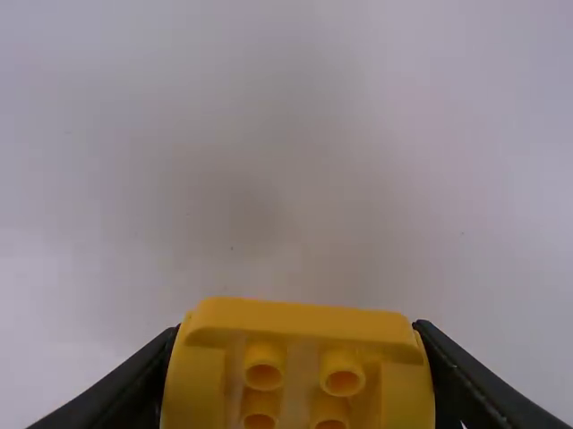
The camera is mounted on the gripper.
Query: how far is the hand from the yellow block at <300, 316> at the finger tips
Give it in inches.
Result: 0.7 in
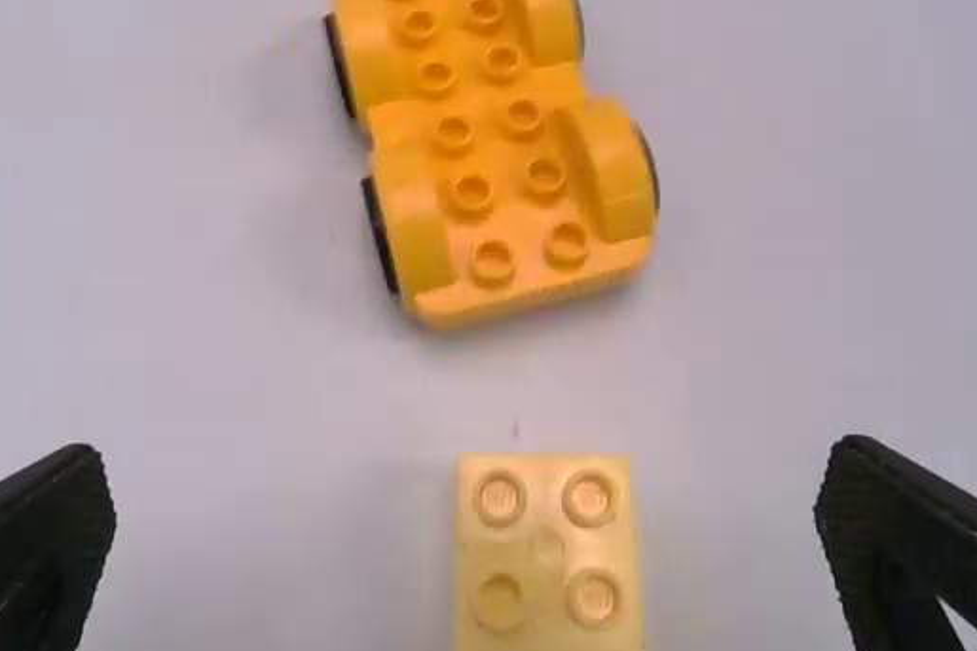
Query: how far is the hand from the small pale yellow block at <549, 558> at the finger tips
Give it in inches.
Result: 1.7 in
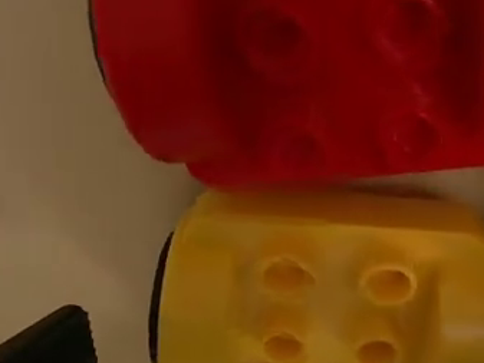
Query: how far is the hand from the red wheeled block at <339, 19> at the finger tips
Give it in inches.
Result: 2.2 in
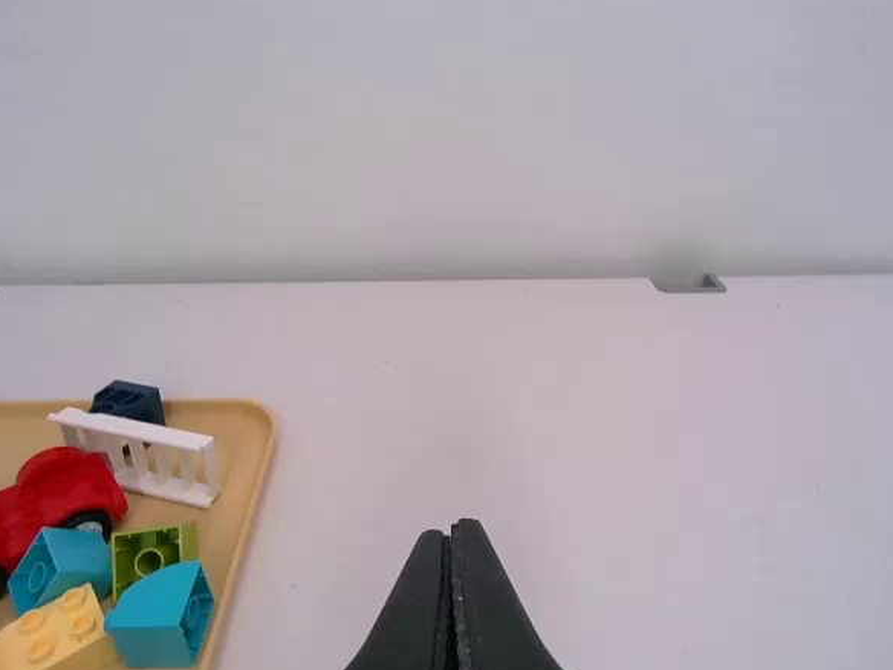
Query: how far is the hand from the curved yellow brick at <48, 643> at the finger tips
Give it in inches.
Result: 9.7 in
